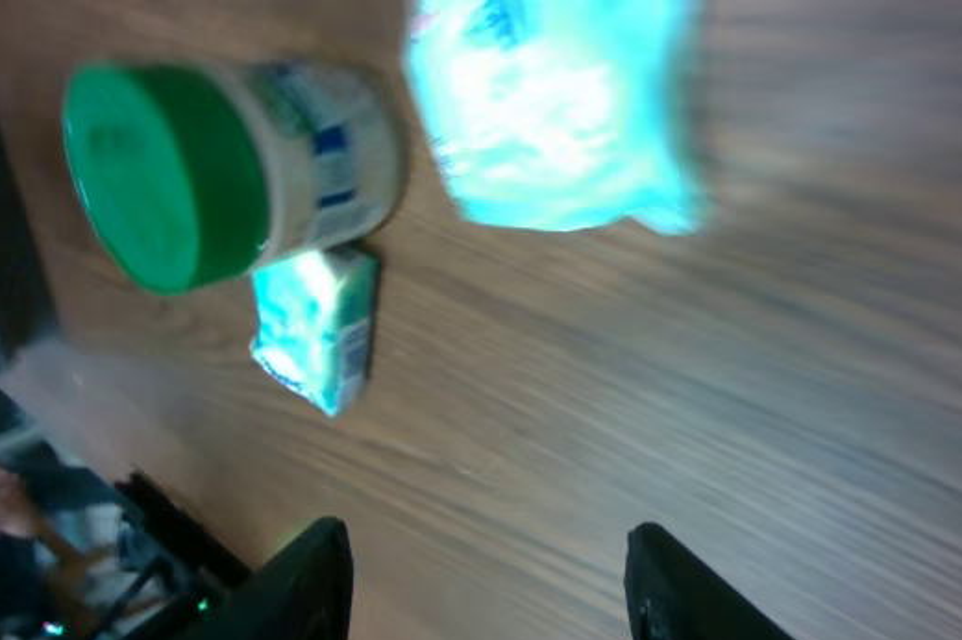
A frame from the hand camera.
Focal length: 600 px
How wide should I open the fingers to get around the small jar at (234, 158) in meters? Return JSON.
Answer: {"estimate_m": 0.061}
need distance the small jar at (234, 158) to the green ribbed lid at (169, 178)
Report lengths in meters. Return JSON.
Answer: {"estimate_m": 0.017}
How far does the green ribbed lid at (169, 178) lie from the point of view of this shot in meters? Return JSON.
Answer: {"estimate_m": 0.159}
